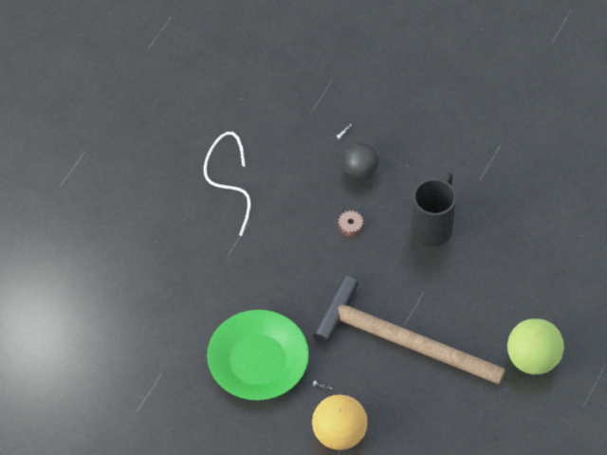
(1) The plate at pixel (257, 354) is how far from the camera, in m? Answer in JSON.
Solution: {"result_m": 3.16}
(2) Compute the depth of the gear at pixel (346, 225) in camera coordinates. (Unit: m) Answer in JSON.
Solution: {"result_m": 3.27}
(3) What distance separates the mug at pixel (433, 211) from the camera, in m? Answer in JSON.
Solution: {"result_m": 3.29}
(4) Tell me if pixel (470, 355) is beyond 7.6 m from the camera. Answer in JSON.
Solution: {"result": false}
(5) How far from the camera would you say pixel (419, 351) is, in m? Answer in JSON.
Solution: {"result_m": 3.15}
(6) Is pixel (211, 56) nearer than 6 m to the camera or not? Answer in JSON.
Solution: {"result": true}
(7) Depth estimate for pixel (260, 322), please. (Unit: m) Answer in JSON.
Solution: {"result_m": 3.18}
